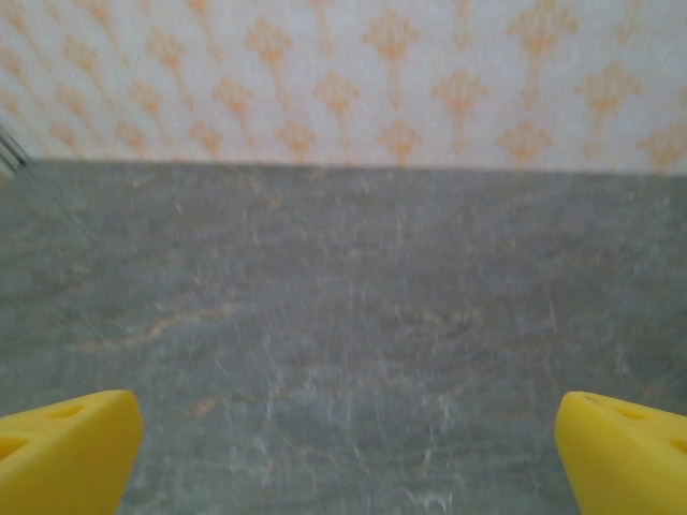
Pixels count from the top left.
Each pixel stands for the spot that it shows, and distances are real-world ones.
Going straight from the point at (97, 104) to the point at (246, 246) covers 35.3 cm.
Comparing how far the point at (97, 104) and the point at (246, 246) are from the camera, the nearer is the point at (246, 246).
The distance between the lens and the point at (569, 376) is 33.2 cm.
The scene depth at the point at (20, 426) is 7.3 cm.
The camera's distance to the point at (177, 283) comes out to 47.3 cm.
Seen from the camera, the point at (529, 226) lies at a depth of 43.9 cm.
